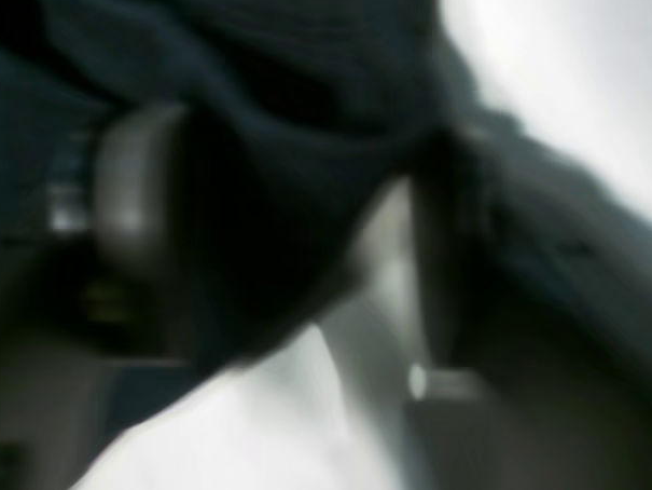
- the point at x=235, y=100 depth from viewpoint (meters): 0.12
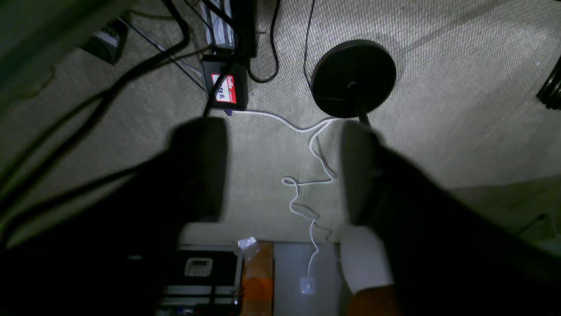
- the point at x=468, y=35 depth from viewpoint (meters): 0.53
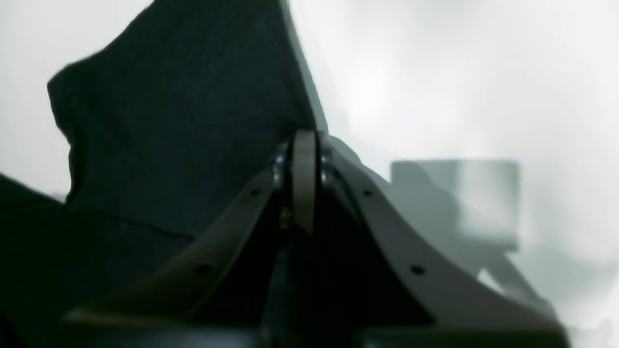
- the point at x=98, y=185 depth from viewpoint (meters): 0.18
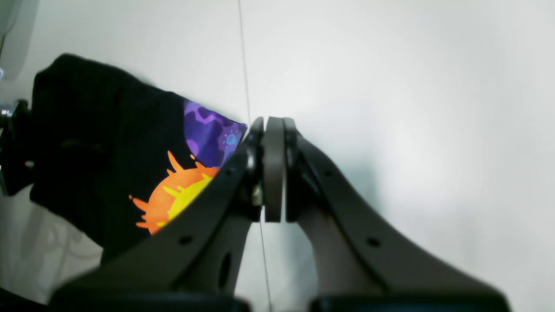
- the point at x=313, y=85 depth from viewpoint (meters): 0.22
